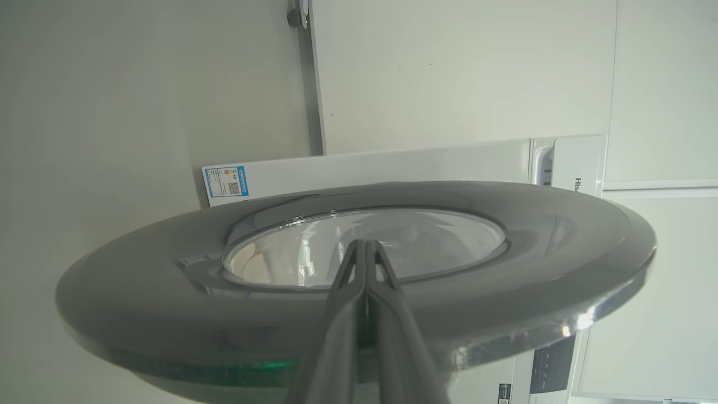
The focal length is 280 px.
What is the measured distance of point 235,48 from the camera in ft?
2.468

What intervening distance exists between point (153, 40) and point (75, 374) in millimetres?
578

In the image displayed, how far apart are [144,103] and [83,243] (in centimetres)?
26.4

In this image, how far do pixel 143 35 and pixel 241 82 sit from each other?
26.7cm

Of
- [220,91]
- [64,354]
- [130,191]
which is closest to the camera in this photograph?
[64,354]

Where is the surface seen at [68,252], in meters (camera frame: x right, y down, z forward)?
(-0.409, 0.078, 0.369)

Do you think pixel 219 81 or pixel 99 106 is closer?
pixel 99 106

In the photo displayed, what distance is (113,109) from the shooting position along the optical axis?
447 millimetres

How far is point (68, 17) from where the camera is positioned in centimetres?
38.9

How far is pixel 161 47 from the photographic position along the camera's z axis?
1.775 ft

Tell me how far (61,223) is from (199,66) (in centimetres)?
43.3

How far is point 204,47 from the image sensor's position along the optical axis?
25.47 inches

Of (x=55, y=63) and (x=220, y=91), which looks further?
(x=220, y=91)

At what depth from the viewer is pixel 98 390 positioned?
377mm

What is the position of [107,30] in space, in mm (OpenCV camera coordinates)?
(-431, -284, 445)

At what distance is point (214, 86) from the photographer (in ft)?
2.188

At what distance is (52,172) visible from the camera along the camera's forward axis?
1.184 feet
